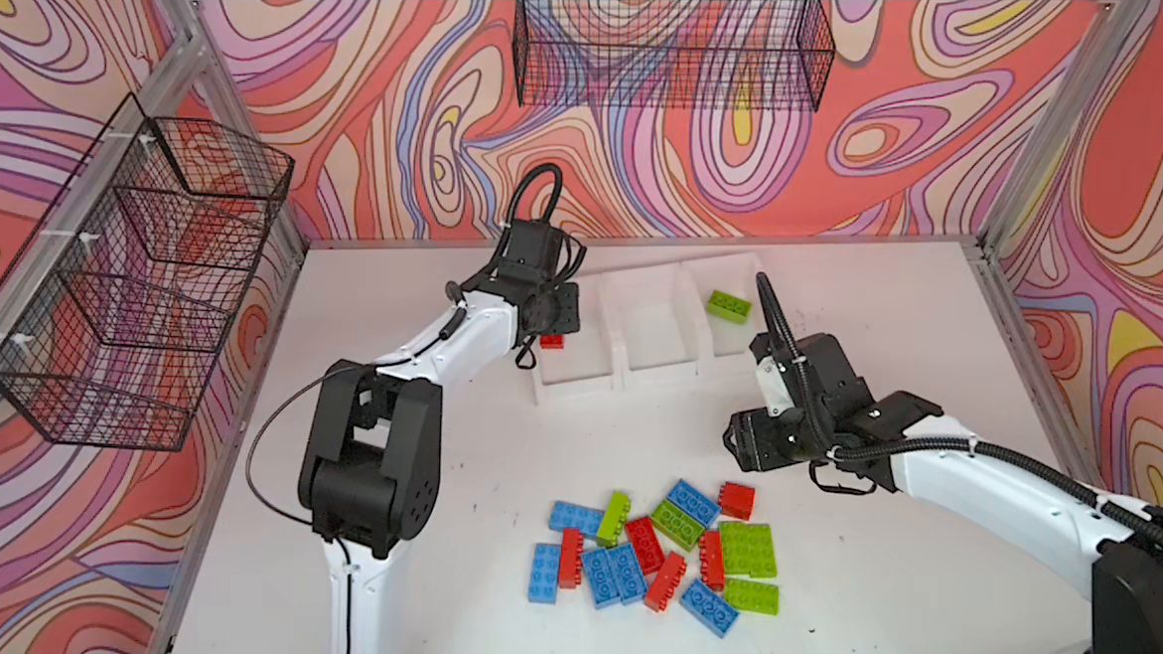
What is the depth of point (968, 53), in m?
1.034
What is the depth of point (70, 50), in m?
0.758
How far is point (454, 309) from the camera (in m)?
0.677
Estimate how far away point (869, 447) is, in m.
0.632
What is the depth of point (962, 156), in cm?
116.4
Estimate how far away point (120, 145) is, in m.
0.798
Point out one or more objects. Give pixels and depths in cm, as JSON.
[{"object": "blue lego brick", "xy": [698, 506], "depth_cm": 91.8}, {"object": "green lego brick narrow", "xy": [619, 503], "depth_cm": 91.0}, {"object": "blue lego brick", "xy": [586, 520], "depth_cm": 90.8}, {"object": "small red lego brick", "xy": [734, 499], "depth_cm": 92.8}, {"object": "blue lego brick", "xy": [699, 600], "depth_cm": 84.7}, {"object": "large green lego brick", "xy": [748, 547], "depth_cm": 89.4}]
